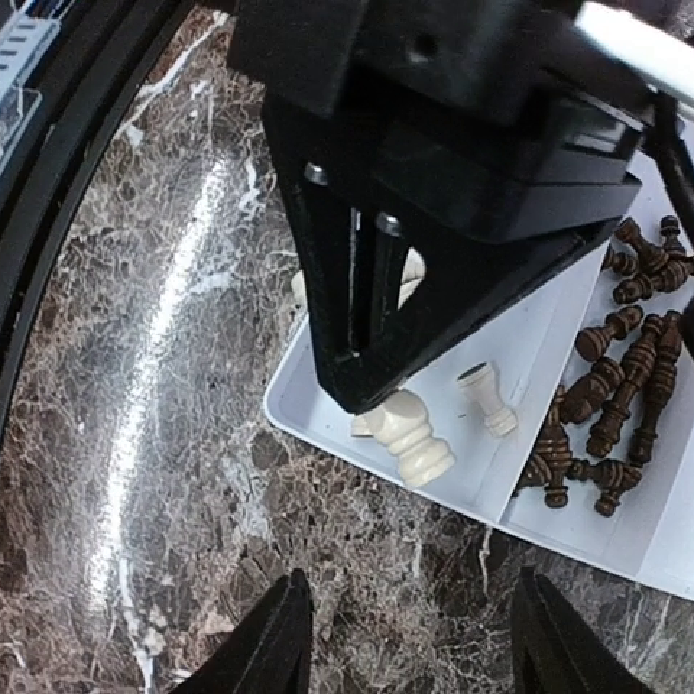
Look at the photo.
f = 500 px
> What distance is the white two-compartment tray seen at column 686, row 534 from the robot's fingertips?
~22.1 centimeters
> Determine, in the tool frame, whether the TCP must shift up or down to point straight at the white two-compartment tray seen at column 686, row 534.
down
